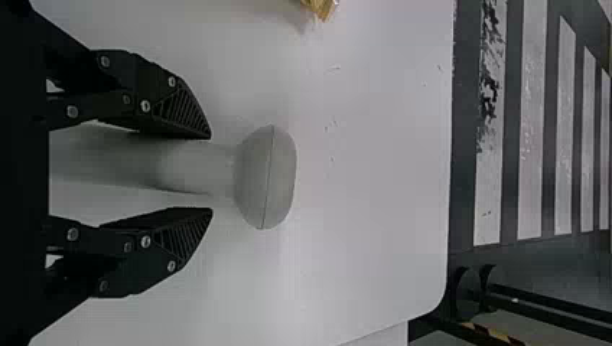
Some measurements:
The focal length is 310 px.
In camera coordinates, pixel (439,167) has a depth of 41 cm.
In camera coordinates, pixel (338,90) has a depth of 31 cm.
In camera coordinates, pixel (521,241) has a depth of 256 cm.
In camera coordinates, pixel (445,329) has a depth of 121 cm.
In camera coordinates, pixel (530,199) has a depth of 268 cm.
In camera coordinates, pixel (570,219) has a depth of 341 cm.
